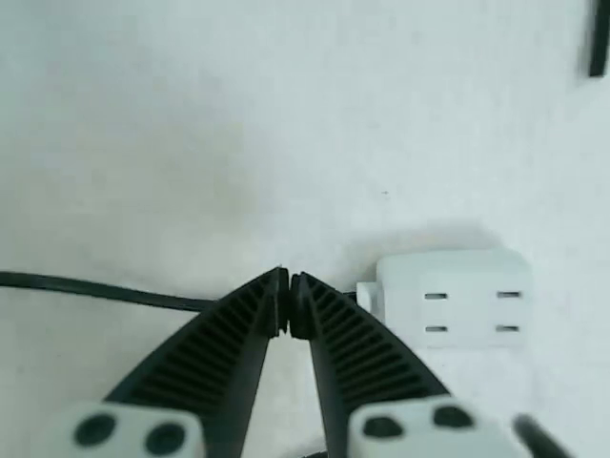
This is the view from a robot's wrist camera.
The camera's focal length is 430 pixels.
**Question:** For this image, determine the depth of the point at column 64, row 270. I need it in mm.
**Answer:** 166

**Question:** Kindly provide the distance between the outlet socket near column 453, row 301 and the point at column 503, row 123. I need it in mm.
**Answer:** 61

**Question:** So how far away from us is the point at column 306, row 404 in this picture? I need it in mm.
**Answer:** 178

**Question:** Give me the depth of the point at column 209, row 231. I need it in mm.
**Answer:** 158

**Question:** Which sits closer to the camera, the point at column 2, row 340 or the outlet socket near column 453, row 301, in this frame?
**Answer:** outlet socket near column 453, row 301

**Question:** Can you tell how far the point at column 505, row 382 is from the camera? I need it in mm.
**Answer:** 171

